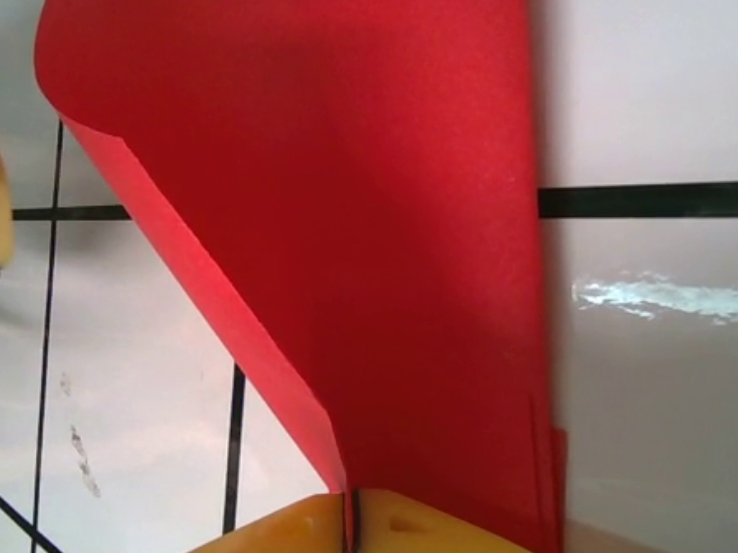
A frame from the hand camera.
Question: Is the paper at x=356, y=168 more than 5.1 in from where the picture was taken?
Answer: no

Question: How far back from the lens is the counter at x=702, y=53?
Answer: 2.9 in

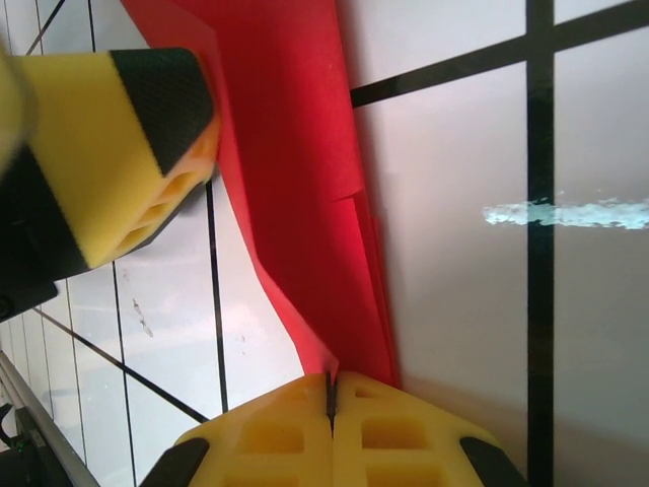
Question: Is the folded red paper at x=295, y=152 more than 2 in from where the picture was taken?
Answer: yes

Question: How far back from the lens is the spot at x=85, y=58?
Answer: 3.5 in

